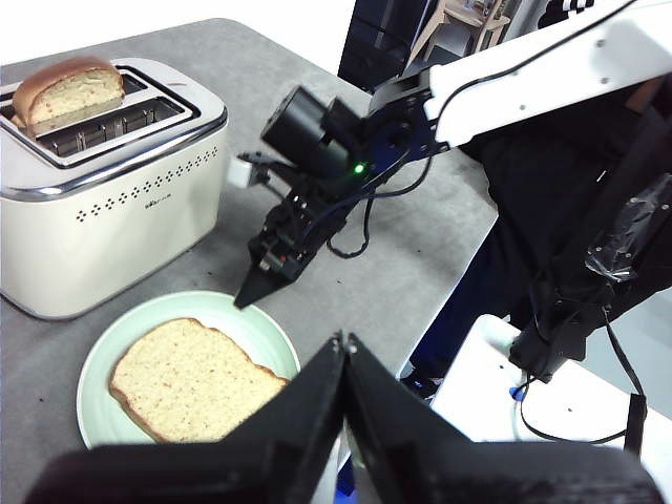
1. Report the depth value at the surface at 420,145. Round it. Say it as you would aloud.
Forty-three centimetres
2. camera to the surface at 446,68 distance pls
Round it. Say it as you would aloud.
Forty centimetres
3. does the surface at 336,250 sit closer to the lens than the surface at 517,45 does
No
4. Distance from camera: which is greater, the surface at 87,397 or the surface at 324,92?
The surface at 324,92
